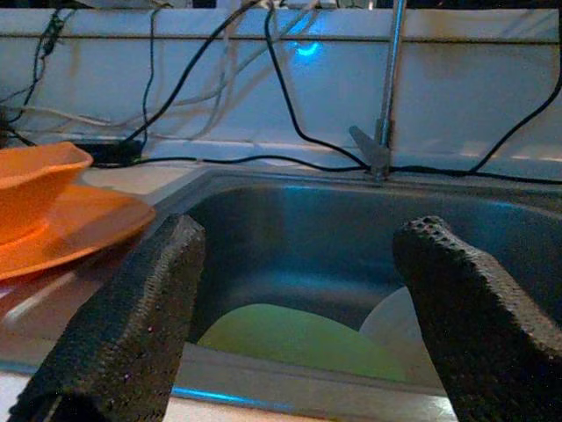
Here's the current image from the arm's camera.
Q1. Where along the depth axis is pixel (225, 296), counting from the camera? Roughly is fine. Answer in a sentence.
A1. In this image, the depth of pixel (225, 296) is roughly 47 cm.

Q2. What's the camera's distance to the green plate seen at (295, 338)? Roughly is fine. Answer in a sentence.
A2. From where the picture was taken, the green plate seen at (295, 338) is about 43 cm away.

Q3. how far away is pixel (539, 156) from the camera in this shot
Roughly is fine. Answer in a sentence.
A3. The distance from the camera to pixel (539, 156) is 53 cm.

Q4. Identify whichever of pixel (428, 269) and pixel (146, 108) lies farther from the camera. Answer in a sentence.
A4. Between pixel (146, 108) and pixel (428, 269), the one that lies farther from the camera is pixel (146, 108).

